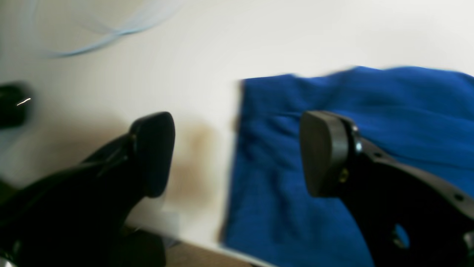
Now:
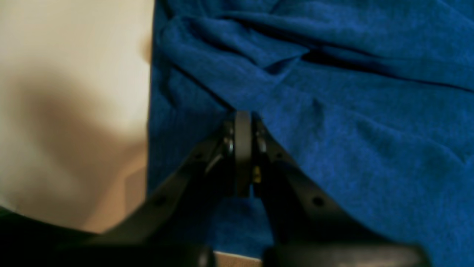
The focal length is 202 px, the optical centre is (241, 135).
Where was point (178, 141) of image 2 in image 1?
[251, 182]
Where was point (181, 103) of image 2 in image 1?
[256, 159]
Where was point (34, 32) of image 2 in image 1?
[168, 107]
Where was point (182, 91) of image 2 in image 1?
[257, 151]
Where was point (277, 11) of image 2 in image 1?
[319, 108]
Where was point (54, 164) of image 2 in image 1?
[167, 190]
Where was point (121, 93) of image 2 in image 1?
[218, 149]
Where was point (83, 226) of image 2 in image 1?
[180, 235]
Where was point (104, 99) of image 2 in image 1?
[206, 152]
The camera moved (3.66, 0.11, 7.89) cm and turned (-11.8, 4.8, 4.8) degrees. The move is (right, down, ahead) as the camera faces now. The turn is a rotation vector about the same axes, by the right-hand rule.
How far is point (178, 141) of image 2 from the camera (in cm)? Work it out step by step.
Match in image 1: (251, 182)
Lens distortion: small
Without the rotation = (251, 182) rotated by (11.8, -4.8, -4.8) degrees = (236, 139)
Shift in x = 236 - 178 = 58 px
Pixels from centre = 236 - 241 = -5 px
Depth = (focal length * move right - pixels from centre * move ahead) / shift = (202 * 3.66 - (-5) * 7.89) / 58 = (739.32 - (-39.45)) / 58 = 778.77 / 58 = 13.4 cm
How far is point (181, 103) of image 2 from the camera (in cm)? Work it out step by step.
Match in image 1: (256, 159)
Lens distortion: small
Without the rotation = (256, 159) rotated by (11.8, -4.8, -4.8) degrees = (239, 117)
Shift in x = 239 - 181 = 58 px
Pixels from centre = 239 - 241 = -2 px
Depth = (focal length * move right - pixels from centre * move ahead) / shift = (202 * 3.66 - (-2) * 7.89) / 58 = (739.32 - (-15.78)) / 58 = 755.1 / 58 = 13.0 cm
